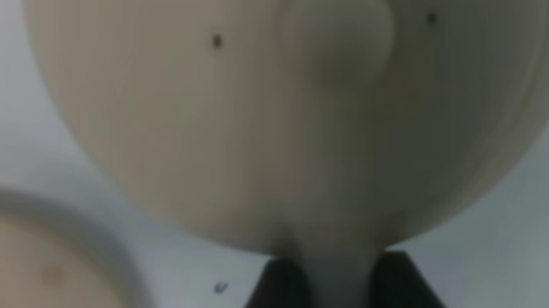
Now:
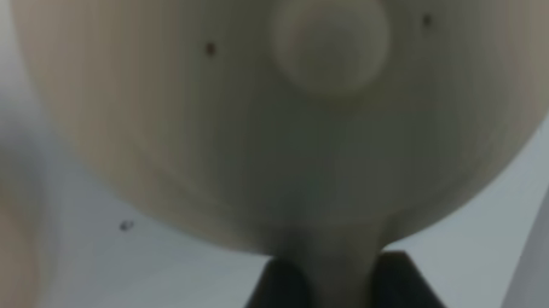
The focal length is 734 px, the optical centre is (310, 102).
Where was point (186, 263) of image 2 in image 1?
out of view
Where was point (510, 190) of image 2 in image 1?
out of view
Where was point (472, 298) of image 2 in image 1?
out of view
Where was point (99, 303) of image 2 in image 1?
out of view
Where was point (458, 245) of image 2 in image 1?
out of view
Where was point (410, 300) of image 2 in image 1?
on the gripper
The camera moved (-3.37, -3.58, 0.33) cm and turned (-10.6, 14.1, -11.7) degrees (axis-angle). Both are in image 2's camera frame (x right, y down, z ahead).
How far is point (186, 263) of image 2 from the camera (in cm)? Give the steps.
Match in image 1: out of view, so can't triangulate
Depth by eye ≈ 24.2 cm
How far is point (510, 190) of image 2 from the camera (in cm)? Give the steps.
Match in image 1: out of view, so can't triangulate
Depth by eye ≈ 33.0 cm
